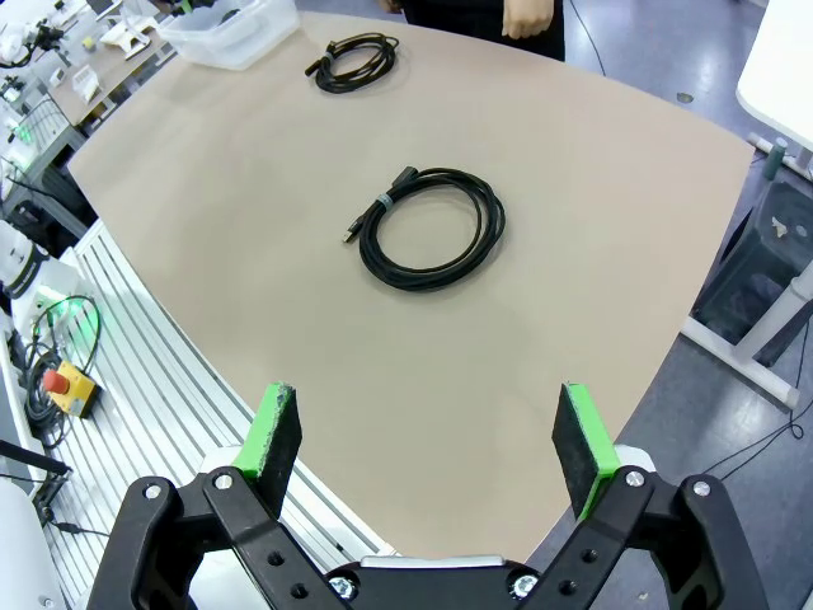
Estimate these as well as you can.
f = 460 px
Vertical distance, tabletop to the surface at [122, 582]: 32.3 cm
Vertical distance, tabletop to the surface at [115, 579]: 32.3 cm
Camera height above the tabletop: 38.6 cm
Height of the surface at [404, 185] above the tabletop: 1.7 cm
